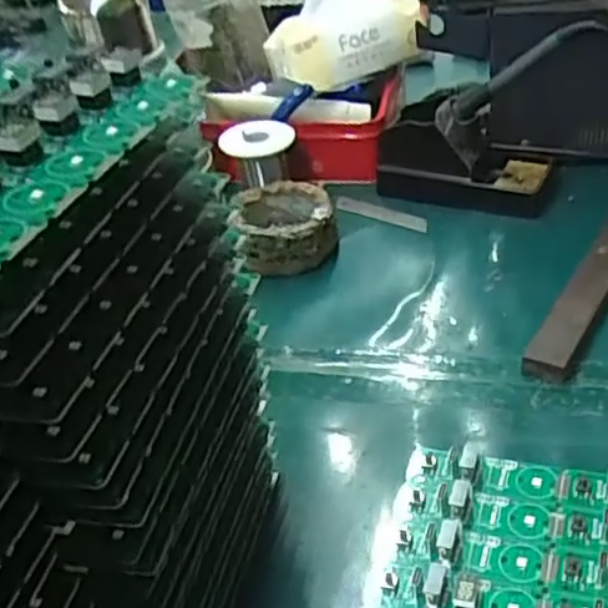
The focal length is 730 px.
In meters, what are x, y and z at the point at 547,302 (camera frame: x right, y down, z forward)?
(0.183, -0.003, 0.540)

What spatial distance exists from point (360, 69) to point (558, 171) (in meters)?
0.205

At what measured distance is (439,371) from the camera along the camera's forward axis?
489 millimetres

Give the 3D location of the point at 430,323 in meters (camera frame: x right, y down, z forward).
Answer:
(0.092, 0.014, 0.532)

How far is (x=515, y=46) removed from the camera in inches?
25.28

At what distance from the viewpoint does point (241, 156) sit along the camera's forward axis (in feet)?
2.141

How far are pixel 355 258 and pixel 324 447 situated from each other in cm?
21.2

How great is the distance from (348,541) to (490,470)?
0.374 ft

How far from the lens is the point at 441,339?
1.690ft

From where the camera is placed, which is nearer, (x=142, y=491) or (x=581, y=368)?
(x=142, y=491)

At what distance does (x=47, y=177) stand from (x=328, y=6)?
0.529 metres

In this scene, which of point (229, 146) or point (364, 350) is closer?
point (364, 350)

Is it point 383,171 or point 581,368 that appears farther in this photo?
point 383,171

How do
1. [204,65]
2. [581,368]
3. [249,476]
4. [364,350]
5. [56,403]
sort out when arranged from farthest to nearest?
[204,65] > [364,350] > [581,368] > [249,476] > [56,403]

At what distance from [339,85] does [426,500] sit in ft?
1.629

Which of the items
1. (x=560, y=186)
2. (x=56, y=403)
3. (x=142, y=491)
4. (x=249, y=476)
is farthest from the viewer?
(x=560, y=186)

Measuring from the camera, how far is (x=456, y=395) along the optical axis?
1.533 feet

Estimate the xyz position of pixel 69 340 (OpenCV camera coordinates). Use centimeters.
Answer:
(-7.2, 1.3, 24.6)

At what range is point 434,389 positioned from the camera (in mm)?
473

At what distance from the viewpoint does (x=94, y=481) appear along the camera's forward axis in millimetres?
237

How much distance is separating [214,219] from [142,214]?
2.03 inches

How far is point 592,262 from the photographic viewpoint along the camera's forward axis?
53.6 centimetres

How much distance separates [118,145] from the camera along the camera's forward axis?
0.848ft
